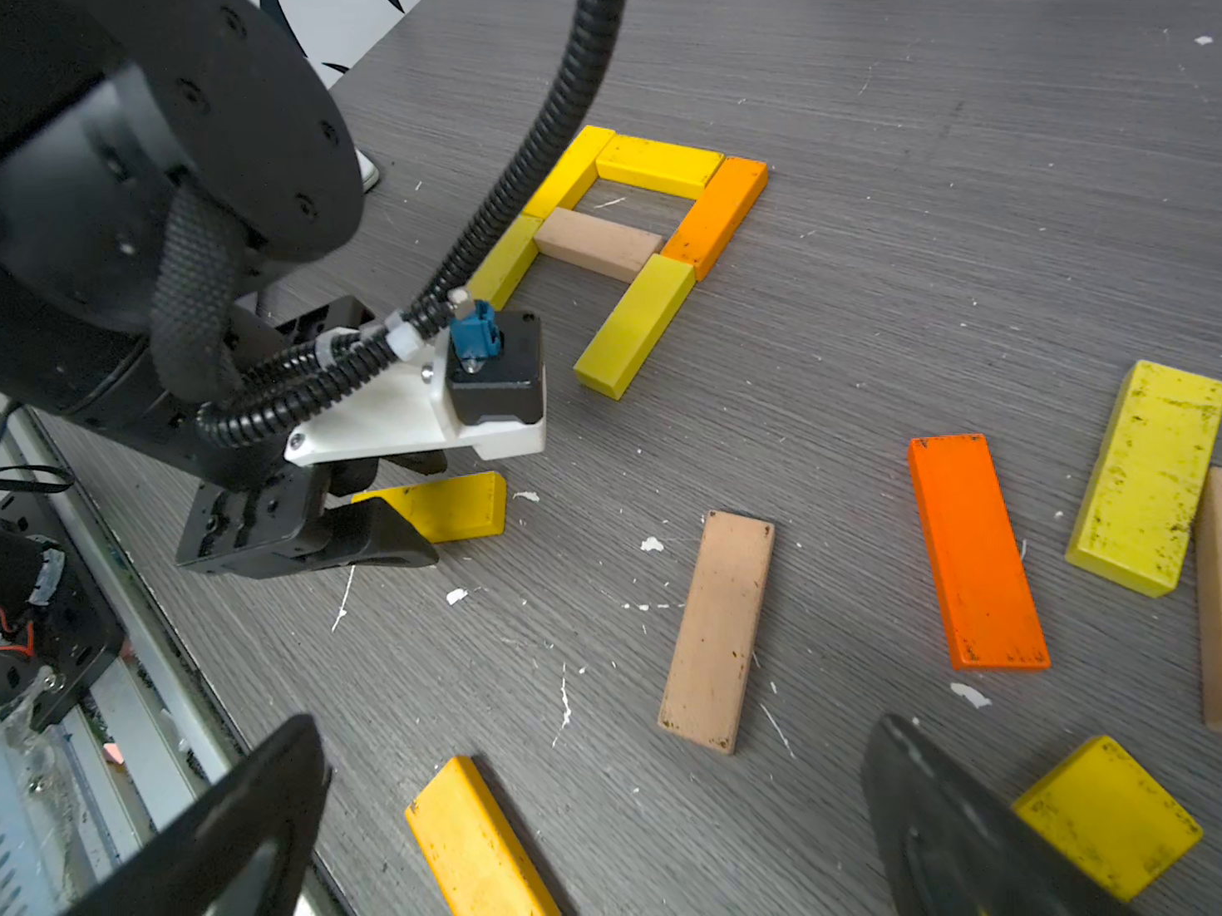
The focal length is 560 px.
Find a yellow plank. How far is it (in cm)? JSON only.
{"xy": [486, 876], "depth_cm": 21.6}
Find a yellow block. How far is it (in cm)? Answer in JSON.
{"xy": [1140, 502], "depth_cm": 21.0}
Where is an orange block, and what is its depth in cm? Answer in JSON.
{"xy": [985, 598], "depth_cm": 21.0}
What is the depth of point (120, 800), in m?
0.294
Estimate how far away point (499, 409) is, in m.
0.197
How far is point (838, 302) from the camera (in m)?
0.307
